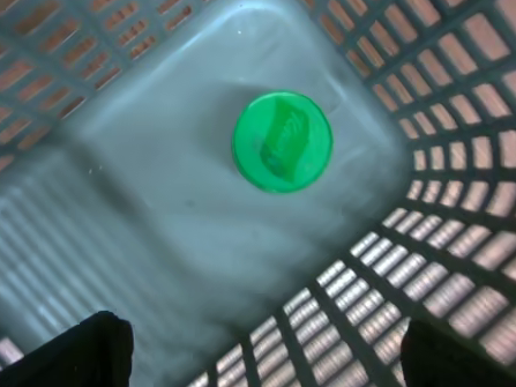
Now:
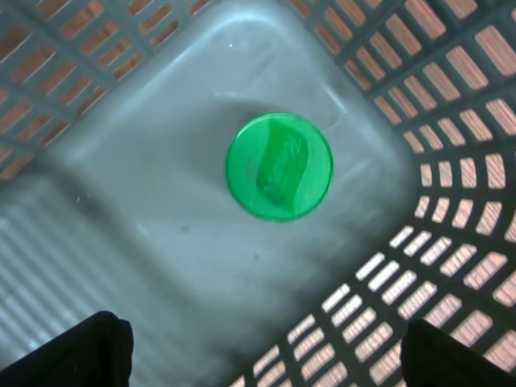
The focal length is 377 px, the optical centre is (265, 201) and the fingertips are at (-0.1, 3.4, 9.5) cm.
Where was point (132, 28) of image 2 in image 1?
[150, 9]
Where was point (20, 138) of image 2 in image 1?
[40, 109]
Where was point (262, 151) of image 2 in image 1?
[267, 126]
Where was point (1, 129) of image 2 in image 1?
[25, 99]
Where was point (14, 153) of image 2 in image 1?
[33, 123]
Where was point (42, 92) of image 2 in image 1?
[65, 65]
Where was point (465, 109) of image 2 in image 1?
[456, 94]
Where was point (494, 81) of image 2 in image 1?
[482, 65]
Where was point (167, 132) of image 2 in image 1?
[177, 111]
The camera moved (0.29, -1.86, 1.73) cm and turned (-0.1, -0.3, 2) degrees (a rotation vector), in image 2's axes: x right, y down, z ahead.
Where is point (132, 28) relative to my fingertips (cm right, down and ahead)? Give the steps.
In image 1: (150, 9)
Lens distortion: small
Without the rotation = (150, 9) rotated by (0.1, 0.3, -2) degrees = (145, 13)
Parallax in y = 13 - 28 = -15 px
Pixels from centre = 13 - 201 = -188 px
Depth = (focal length × move down - pixels from centre × move ahead) / parallax = (377 × (-1.86) - (-188) × 1.73) / (-15) = (-701.22 - (-325.24)) / (-15) = -375.98 / (-15) = 25.1 cm
Right of the camera ≈ -9.0 cm
Down from the camera ≈ -11.6 cm
From the fingertips = (right, down, depth) - fingertips = (-9.0, -11.6, 25.1) - (-0.1, 3.4, 9.5) = (-8.9, -15.0, 15.6) cm
If I closed now, would that point be between the fingertips? no
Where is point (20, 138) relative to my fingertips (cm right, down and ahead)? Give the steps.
In image 1: (40, 109)
Lens distortion: small
Without the rotation = (40, 109) rotated by (0.1, 0.3, -2) degrees = (40, 116)
Parallax in y = 116 - 138 = -22 px
Pixels from centre = 116 - 201 = -85 px
Depth = (focal length × move down - pixels from centre × move ahead) / parallax = (377 × (-1.86) - (-85) × 1.73) / (-22) = (-701.22 - (-147.05)) / (-22) = -554.17 / (-22) = 25.2 cm
Right of the camera ≈ -16.6 cm
Down from the camera ≈ -4.3 cm
From the fingertips = (right, down, depth) - fingertips = (-16.6, -4.3, 25.2) - (-0.1, 3.4, 9.5) = (-16.5, -7.7, 15.7) cm
If I closed now, would that point be between the fingertips? no
